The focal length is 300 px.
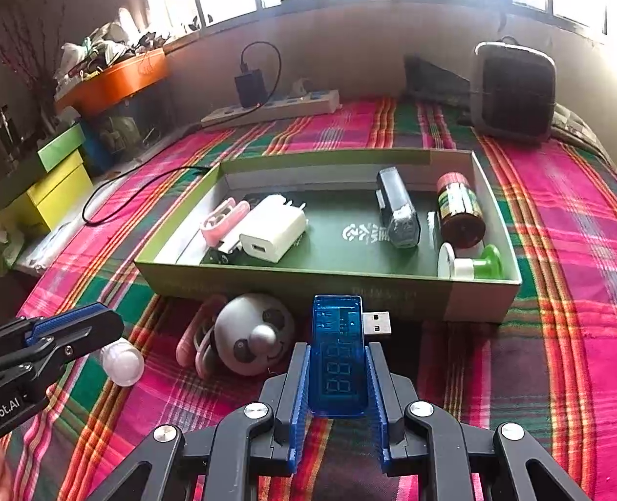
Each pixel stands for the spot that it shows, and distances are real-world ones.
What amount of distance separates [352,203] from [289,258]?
0.075 m

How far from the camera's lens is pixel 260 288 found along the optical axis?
0.165 metres

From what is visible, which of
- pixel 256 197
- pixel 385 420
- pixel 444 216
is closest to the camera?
pixel 385 420

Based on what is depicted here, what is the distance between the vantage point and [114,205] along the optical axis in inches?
14.81

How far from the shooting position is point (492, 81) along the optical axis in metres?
0.275

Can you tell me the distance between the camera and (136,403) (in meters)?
0.146

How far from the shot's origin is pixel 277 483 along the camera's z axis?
0.347 feet

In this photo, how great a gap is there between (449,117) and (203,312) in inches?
16.77

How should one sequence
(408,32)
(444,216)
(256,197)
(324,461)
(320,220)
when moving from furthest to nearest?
(408,32)
(256,197)
(320,220)
(444,216)
(324,461)

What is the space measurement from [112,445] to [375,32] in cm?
63.7

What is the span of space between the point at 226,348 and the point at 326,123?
37.2 cm

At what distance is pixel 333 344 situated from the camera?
118 millimetres

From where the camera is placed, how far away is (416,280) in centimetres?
13.4

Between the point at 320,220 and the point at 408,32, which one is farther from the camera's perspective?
the point at 408,32

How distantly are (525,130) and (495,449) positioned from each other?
1.274 feet

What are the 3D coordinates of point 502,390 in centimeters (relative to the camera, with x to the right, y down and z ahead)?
(9.5, 6.8, 11.4)

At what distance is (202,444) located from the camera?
6.5cm

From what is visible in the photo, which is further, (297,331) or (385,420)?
(297,331)

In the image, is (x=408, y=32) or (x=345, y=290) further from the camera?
(x=408, y=32)

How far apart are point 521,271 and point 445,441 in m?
0.154

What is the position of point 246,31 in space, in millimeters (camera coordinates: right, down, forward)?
(-135, -445, 484)

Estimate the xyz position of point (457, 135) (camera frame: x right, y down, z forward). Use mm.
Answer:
(188, -153, 334)

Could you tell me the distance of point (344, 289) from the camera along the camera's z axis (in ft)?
0.492
